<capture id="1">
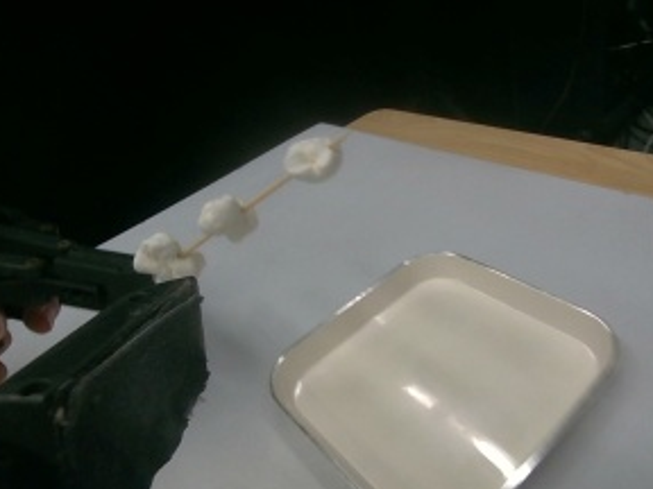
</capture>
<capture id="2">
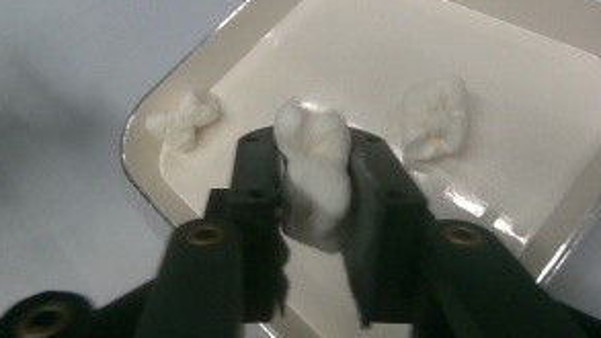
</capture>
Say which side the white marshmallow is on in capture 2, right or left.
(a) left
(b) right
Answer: (b) right
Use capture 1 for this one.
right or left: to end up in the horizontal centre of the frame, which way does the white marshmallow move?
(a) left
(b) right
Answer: (b) right
